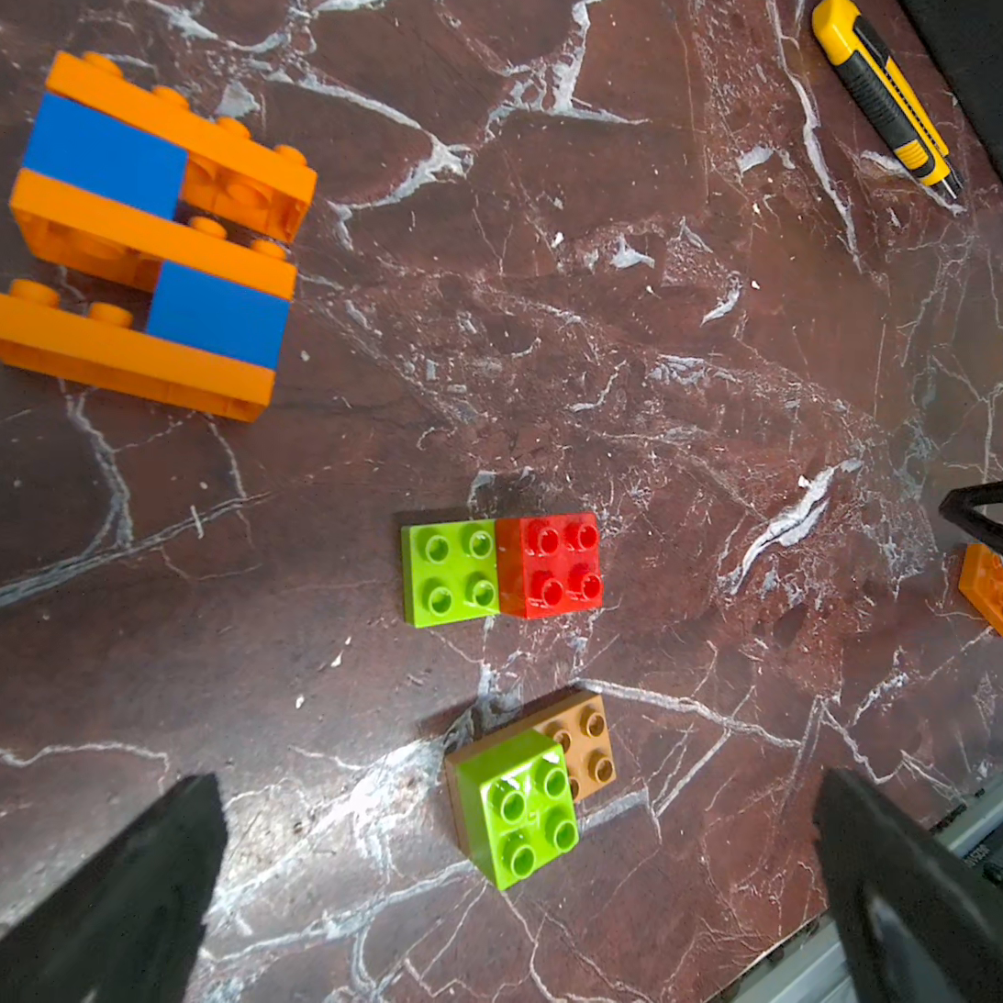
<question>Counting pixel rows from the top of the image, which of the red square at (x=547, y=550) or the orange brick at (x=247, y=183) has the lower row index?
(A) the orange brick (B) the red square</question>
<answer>(A) the orange brick</answer>
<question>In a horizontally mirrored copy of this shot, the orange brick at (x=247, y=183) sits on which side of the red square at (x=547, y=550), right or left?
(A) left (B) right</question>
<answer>(B) right</answer>
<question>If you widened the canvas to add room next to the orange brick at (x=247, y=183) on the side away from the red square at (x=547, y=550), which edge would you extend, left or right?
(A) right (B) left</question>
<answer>(B) left</answer>
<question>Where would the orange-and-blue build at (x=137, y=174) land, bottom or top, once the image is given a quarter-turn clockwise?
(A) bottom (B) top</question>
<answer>(B) top</answer>
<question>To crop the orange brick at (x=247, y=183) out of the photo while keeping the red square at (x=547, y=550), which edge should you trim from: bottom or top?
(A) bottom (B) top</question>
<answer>(B) top</answer>
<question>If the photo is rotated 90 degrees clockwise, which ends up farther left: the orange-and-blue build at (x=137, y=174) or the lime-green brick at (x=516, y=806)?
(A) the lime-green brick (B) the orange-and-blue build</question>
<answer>(A) the lime-green brick</answer>
